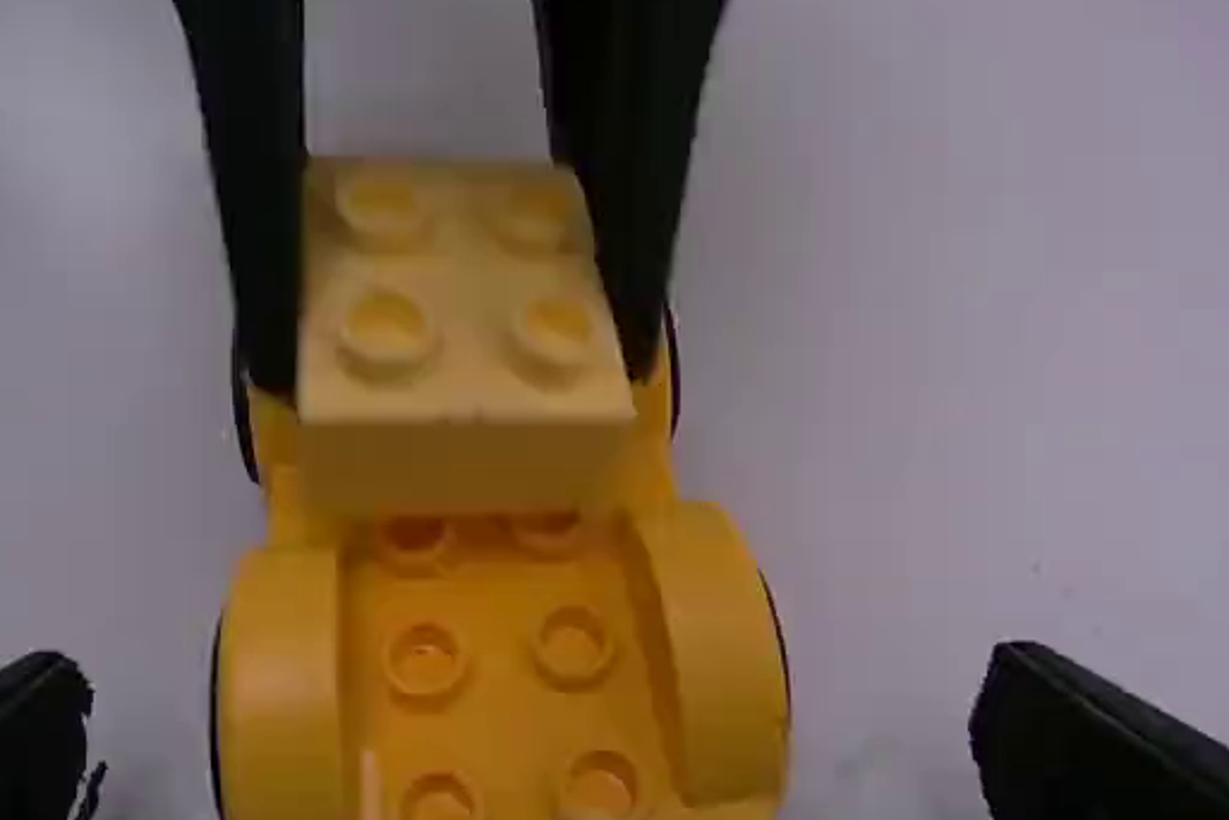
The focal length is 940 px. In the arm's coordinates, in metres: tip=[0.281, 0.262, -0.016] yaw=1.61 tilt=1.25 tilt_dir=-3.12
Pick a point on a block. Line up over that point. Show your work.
Block: pixel (458, 351)
Spot straight below the gripper: (535, 719)
Offset right in the image ~ -0.009 m
Offset up in the image ~ 0.024 m
Image right, in the arm's axes = (cos(yaw), sin(yaw)) = (cos(1.61), sin(1.61)) = (-0.039, 0.999)
Image up, in the arm's axes = (-sin(yaw), cos(yaw)) = (-0.999, -0.039)
Move = offset right * image right + offset up * image up = -0.009 * (-0.039, 0.999) + 0.024 * (-0.999, -0.039) = (-0.024, -0.010) m
New position = tip + move = (0.281, 0.262) + (-0.024, -0.010) = (0.257, 0.252) m
Distance to move = sqrt((-0.024)**2 + (-0.010)**2) = 0.026 m
Already lined up (within 0.02 m)? 0.026 >= 0.02, so no
